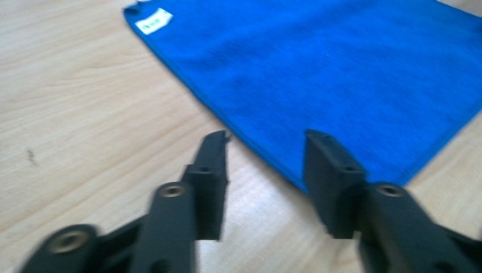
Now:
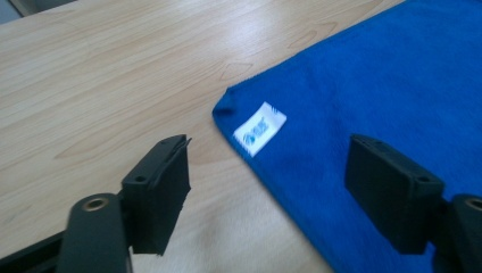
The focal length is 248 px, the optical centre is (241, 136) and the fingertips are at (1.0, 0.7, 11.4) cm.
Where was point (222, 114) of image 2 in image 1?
[129, 11]
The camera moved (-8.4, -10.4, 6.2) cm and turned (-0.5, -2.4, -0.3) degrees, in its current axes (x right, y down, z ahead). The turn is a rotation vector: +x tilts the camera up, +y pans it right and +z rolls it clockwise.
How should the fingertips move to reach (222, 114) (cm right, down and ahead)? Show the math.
In image 1: (129, 11)
Lens distortion: small
With the camera's turn undone = (129, 11) rotated by (0.5, 2.4, 0.3) degrees = (141, 10)
Disparity in y = 10 - 114 = -104 px
Pixels from centre = 10 - 136 = -126 px
Depth = (focal length * move down - pixels from centre * move ahead) / disparity = (248 * (-10.4) - (-126) * 6.2) / (-104) = (-2579.2 - (-781.2)) / (-104) = -1798 / (-104) = 17.3 cm
Right of the camera = (x - centre x) * depth / focal length = (222 - 241) * 17.3 / 248 = -1.3 cm
Down from the camera = (y - centre y) * depth / focal length = (114 - 136) * 17.3 / 248 = -1.5 cm
Offset = (right, down, depth) - fingertips = (-1.3, -1.5, 17.3) - (1.0, 0.7, 11.4) = (-2.3, -2.2, 5.9) cm
Is that point where the fingertips would close? no
